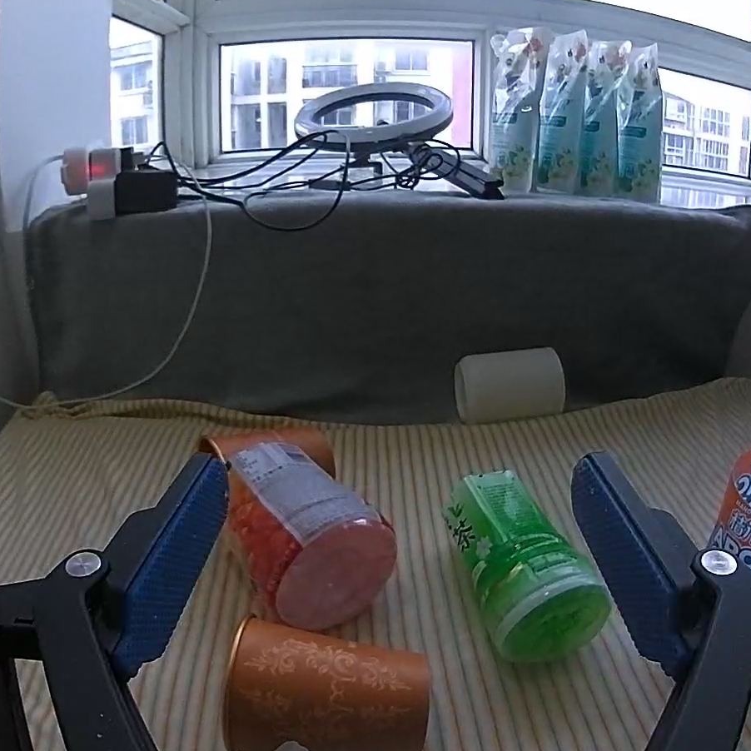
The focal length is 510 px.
the red cup at [303, 534] camera range	24 cm.
width of the white cup at [511, 384] in scene	7 cm.
length of the white cup at [511, 384]	11 cm.
shallower of the striped cloth at [494, 725] and the grey cushion at [395, 300]	The striped cloth.
farthest of the green cup at [519, 567] and the copper patterned cup at [328, 692]	The green cup.
